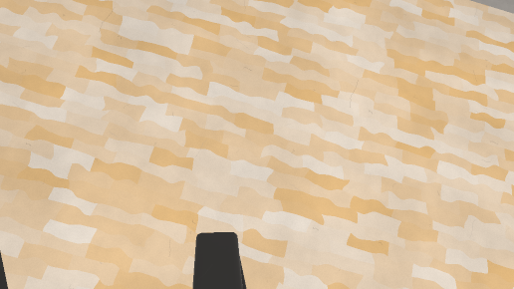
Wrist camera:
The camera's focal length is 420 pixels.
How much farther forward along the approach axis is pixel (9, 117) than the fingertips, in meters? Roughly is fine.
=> About 0.25 meters.
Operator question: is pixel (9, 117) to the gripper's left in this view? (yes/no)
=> Yes.
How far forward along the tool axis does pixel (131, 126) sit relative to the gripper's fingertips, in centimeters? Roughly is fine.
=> About 26 centimeters.
